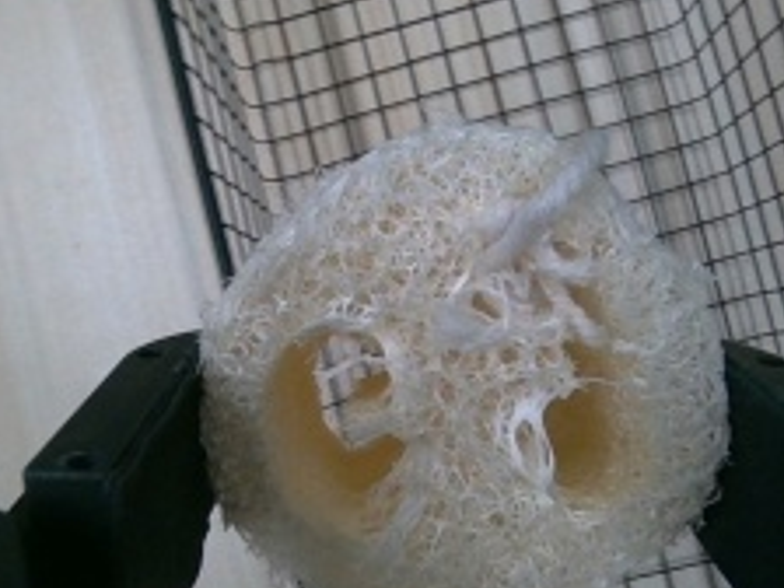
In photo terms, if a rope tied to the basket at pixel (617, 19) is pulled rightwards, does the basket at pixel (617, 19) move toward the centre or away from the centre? away from the centre
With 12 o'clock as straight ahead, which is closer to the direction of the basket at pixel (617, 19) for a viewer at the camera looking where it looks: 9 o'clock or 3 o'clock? 3 o'clock
